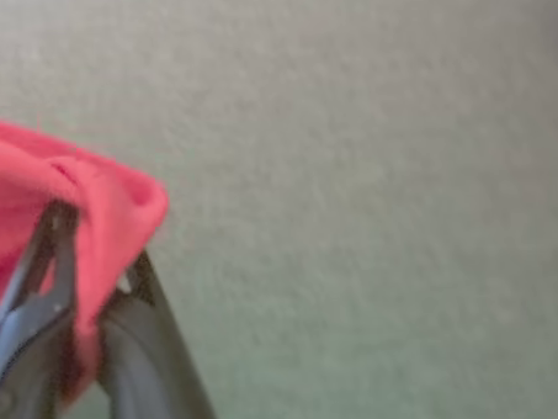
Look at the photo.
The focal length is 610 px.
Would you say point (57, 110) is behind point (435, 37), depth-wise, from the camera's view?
no

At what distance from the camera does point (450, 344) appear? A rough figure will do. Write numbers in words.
eighteen centimetres

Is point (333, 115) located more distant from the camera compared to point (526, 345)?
yes

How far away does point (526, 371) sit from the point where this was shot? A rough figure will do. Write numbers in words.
eighteen centimetres

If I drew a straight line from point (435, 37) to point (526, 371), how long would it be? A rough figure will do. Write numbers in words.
thirteen centimetres

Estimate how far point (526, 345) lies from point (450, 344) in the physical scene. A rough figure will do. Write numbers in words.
two centimetres

